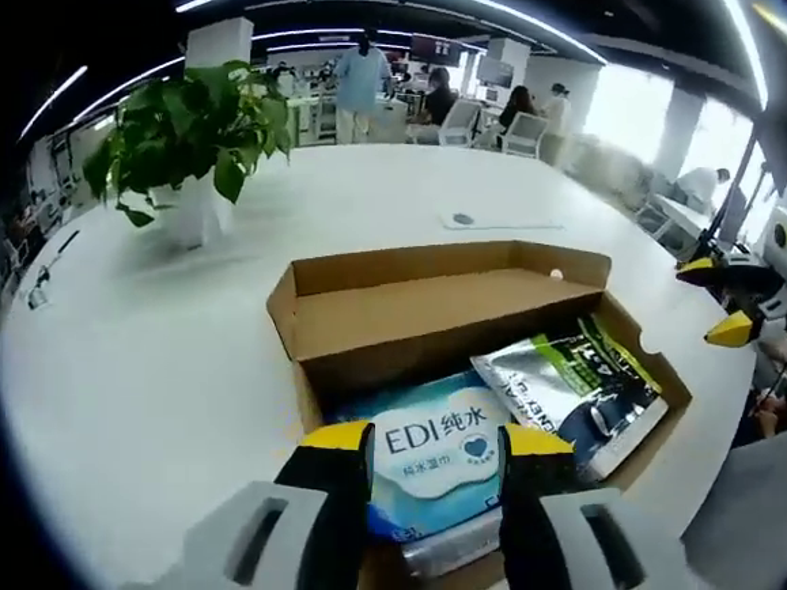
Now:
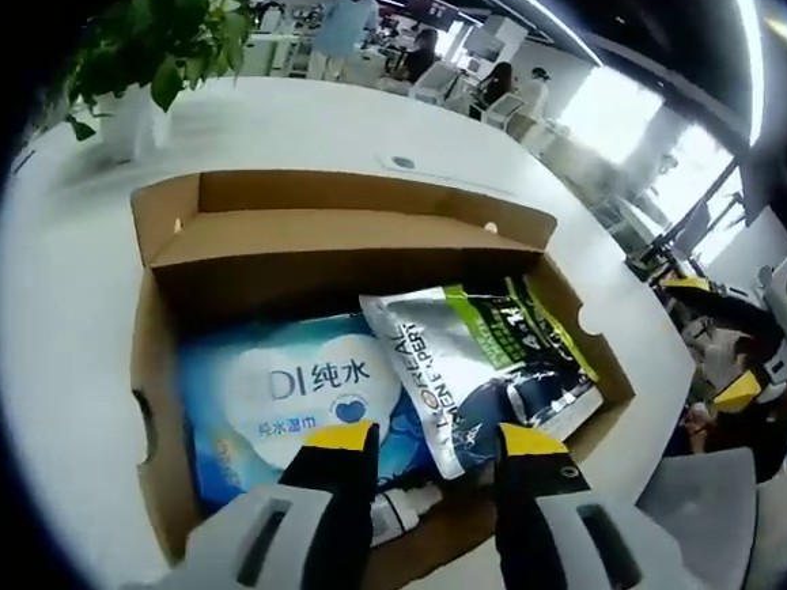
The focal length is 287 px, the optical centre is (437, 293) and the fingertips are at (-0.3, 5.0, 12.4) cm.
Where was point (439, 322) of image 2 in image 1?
[533, 368]
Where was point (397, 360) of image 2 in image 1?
[509, 403]
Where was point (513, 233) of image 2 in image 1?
[576, 277]
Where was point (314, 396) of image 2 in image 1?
[446, 439]
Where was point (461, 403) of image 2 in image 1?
[559, 427]
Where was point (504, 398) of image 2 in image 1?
[590, 418]
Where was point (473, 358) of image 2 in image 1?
[563, 391]
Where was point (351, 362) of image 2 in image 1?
[470, 409]
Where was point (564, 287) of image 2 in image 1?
[625, 318]
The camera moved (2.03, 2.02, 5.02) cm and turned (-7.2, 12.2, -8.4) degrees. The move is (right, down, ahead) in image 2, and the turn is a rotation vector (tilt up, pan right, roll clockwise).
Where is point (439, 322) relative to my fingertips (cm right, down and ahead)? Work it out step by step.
In image 1: (533, 368)
Lens distortion: too large to triangulate
Depth by eye ~ 18.2 cm
Right of the camera = (x - centre x) * depth / focal length = (439 - 437) * 18.2 / 287 = 0.1 cm
Down from the camera = (y - centre y) * depth / focal length = (322 - 293) * 18.2 / 287 = 1.8 cm
Offset = (right, down, depth) - fingertips = (0.1, 1.8, 18.2) - (-0.3, 5.0, 12.4) = (0.4, -3.2, 5.8) cm
Would the fingertips close on that exact spot? no
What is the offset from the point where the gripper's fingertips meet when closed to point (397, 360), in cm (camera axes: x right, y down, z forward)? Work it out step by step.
In image 1: (509, 403)
Lens distortion: too large to triangulate
Depth by eye ~ 15.0 cm
Right of the camera = (x - centre x) * depth / focal length = (397 - 437) * 15.0 / 287 = -2.1 cm
Down from the camera = (y - centre y) * depth / focal length = (360 - 293) * 15.0 / 287 = 3.5 cm
Offset = (right, down, depth) - fingertips = (-2.1, 3.5, 15.0) - (-0.3, 5.0, 12.4) = (-1.8, -1.5, 2.6) cm
Would the fingertips close on that exact spot? no
